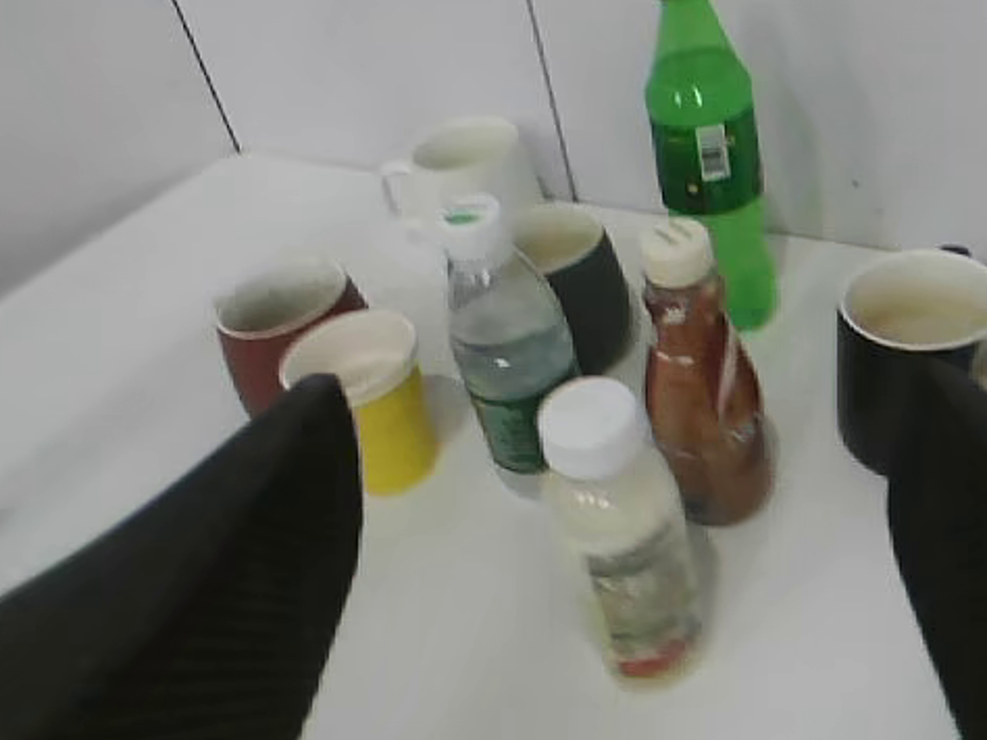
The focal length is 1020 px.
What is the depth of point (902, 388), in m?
0.46
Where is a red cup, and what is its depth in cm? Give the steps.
Position in the image: (298, 294)
Edges: (229, 367), (333, 263)
Size in pixels = √((333 − 229)² + (367 − 263)²) = 147 px
Real size ≈ 8.2 cm
Distance = focal length × real size ÷ size in pixels = 1020 × 8.2 ÷ 147 = 56.9 cm
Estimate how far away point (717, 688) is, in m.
0.42
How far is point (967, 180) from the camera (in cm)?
61.9
